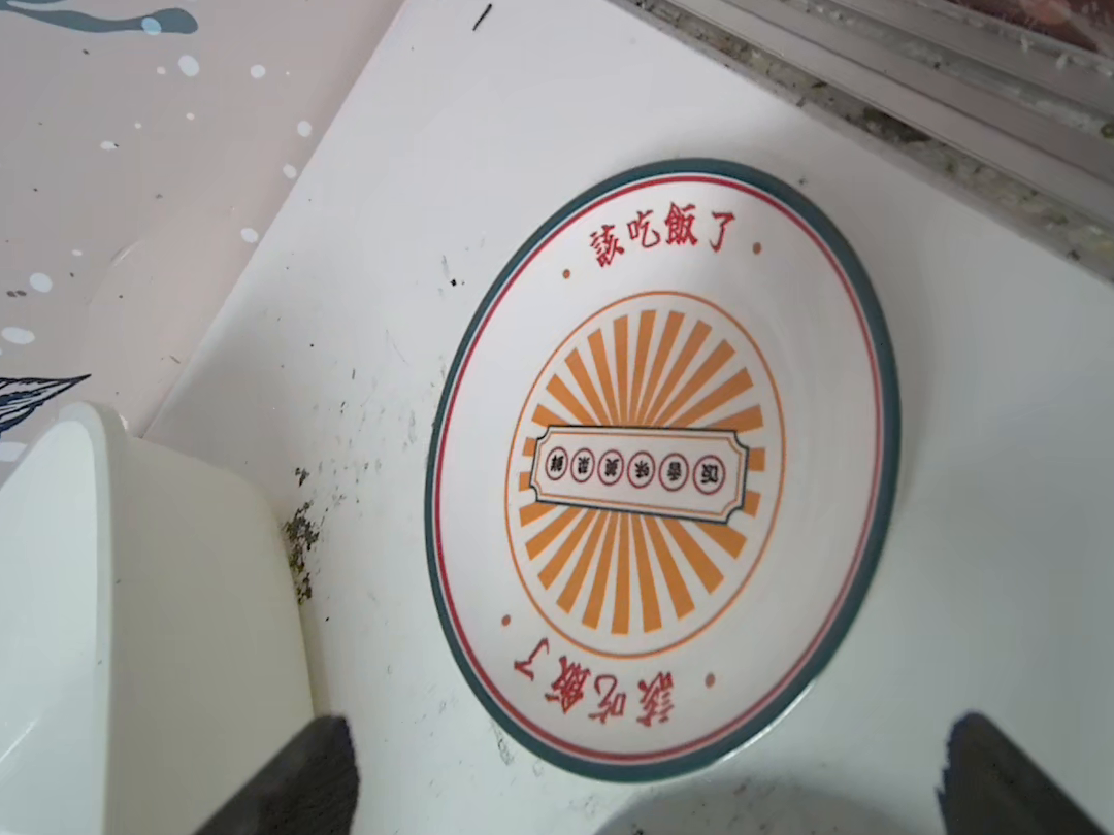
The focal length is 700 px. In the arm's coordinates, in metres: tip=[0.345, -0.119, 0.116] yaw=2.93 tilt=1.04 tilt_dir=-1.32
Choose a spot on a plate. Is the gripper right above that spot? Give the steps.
Plate: at (669, 403)
Where the gripper would land: (894, 715)
Error right in the picture ~ -0.058 m
Error up in the picture ~ 0.086 m
Picture right, in the arm's axes = (cos(yaw), sin(yaw)) = (cos(2.93), sin(2.93)) = (-0.978, 0.210)
Picture up, in the arm's axes = (-sin(yaw), cos(yaw)) = (-0.210, -0.978)
Move = error right * picture right + error up * picture up = -0.058 * (-0.978, 0.210) + 0.086 * (-0.210, -0.978) = (0.039, -0.096) m
Target = tip + move = (0.345, -0.119) + (0.039, -0.096) = (0.384, -0.215) m
Length of the move = sqrt(0.039**2 + (-0.096)**2) = 0.104 m
Lined up (within 0.02 m)? 0.104 >= 0.02, so no
